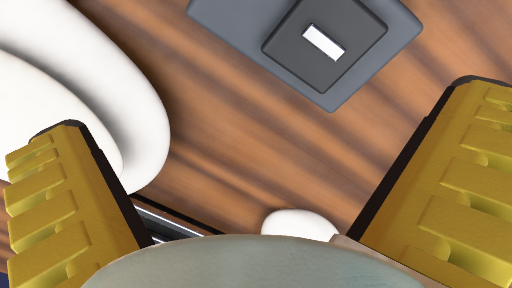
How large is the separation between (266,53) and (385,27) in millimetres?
68

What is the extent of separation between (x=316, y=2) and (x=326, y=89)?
0.06m

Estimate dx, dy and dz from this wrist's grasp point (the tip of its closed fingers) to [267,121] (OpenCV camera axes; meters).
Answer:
(0.007, -0.016, 0.163)

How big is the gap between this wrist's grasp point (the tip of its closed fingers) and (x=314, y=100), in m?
0.13

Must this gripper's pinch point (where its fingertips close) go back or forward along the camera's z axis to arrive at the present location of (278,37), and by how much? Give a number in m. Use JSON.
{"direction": "forward", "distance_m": 0.081}

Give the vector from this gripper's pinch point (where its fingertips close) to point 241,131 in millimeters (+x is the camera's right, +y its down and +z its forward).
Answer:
(-14, -8, 171)

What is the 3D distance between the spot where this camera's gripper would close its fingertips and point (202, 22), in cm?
11.6

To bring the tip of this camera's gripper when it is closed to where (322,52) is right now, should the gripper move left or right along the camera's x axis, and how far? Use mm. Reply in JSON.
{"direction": "right", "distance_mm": 37}

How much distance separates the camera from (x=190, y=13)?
0.661 feet

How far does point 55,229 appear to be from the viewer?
0.255 feet

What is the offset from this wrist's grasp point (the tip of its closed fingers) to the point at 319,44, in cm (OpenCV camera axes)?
(3.4, -5.4, 7.9)

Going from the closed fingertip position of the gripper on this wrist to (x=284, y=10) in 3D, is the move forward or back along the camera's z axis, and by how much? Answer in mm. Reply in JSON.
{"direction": "forward", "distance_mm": 80}

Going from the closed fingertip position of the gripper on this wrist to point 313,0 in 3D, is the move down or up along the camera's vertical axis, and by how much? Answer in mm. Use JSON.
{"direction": "up", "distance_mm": 74}

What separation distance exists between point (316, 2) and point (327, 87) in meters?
0.05

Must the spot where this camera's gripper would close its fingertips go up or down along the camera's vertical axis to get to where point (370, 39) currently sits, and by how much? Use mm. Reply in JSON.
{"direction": "up", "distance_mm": 57}

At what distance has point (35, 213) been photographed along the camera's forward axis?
0.08m

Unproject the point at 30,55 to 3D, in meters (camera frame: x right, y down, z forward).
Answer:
(-0.139, -0.055, 0.214)

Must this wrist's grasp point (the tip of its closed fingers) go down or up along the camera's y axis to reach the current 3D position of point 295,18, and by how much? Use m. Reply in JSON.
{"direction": "up", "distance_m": 0.067}

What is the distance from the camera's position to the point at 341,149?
29.8 cm

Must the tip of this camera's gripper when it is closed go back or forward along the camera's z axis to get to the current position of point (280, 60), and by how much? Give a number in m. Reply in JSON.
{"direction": "forward", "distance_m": 0.090}
